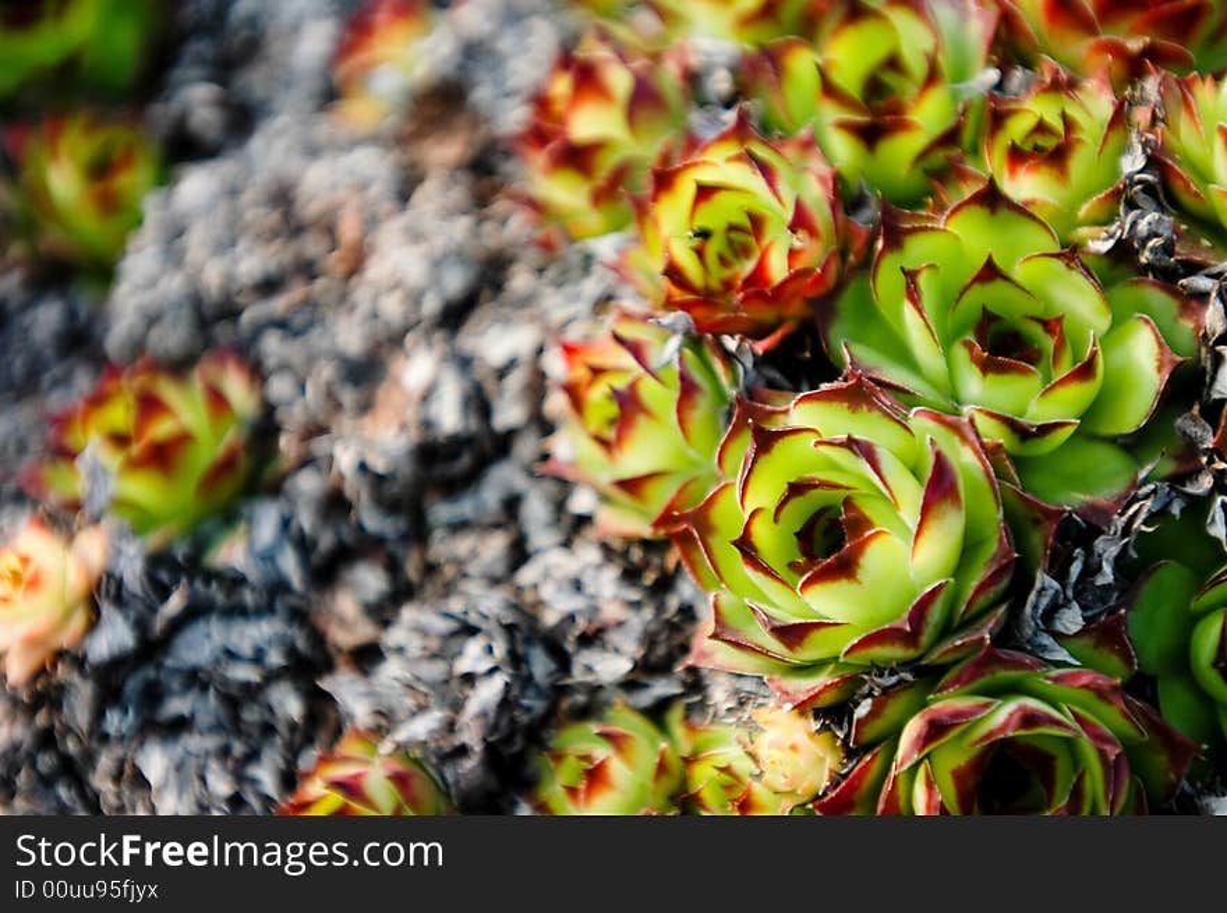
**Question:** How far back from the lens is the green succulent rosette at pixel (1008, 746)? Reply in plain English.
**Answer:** The green succulent rosette at pixel (1008, 746) has a depth from the camera of 29.8cm.

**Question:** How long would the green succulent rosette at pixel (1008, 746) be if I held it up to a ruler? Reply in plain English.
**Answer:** In real life, the green succulent rosette at pixel (1008, 746) is about 5.0cm long.

